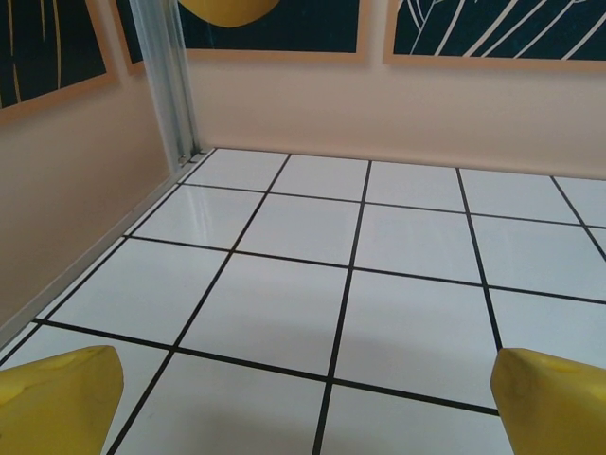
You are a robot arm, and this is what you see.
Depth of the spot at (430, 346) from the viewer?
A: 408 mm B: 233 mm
B
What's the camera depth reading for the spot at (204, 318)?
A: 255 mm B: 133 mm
A
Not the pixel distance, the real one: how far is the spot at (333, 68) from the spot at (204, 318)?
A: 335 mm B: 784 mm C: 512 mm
A
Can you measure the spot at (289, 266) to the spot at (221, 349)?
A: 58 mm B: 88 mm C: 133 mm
B
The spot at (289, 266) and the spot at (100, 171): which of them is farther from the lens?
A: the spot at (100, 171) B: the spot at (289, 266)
A
